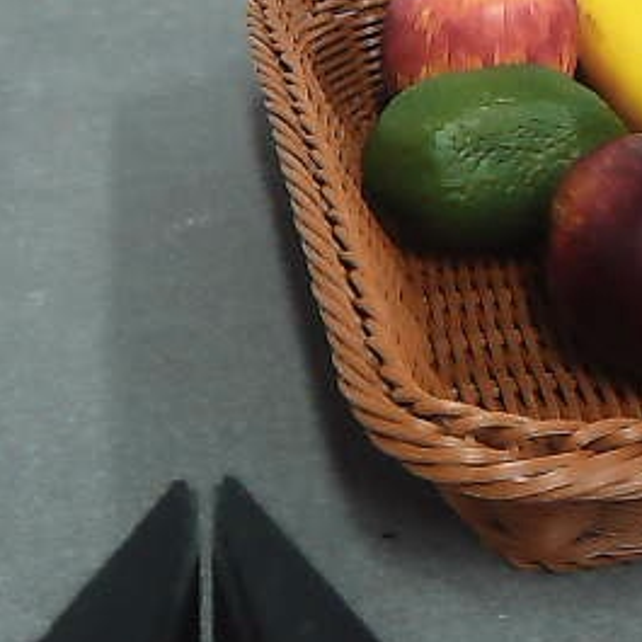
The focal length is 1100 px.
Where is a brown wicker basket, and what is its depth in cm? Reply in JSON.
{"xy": [572, 466], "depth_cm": 20.4}
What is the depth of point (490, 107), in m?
0.325
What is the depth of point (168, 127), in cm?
46.6
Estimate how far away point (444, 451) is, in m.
0.208
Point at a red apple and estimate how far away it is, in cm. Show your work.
Pixel: (483, 6)
Edges: (383, 23), (576, 4)
Span in pixels = sqrt((576 - 383)^2 + (23 - 4)^2) = 194 px
True span ≈ 6.4 cm
Distance from the camera = focal length * true span / span in pixels = 1100 * 6.4 / 194 = 36.3 cm
